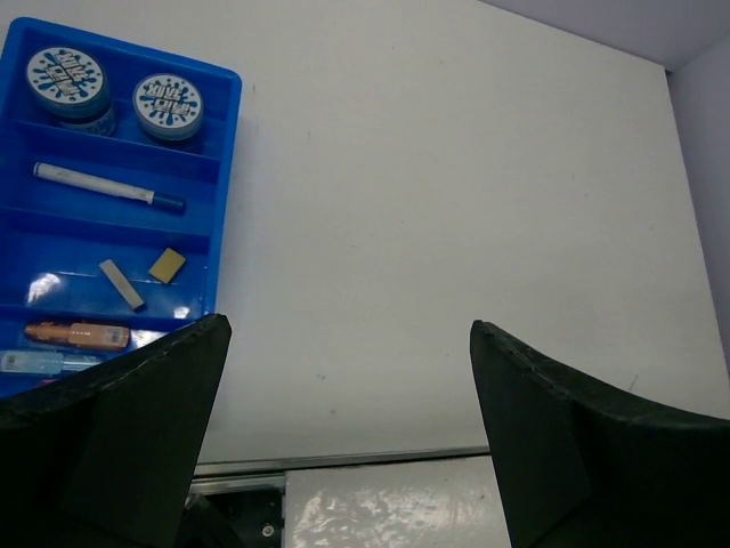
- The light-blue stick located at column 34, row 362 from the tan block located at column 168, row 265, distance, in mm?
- approx 140 mm
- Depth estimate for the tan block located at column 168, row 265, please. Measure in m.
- 0.450 m or so.
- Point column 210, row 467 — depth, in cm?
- It's roughly 43.8 cm from the lens.
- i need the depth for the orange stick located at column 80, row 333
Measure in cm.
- I'd estimate 40.9 cm.
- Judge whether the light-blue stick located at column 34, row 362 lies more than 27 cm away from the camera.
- yes
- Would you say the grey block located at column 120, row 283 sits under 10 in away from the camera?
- no
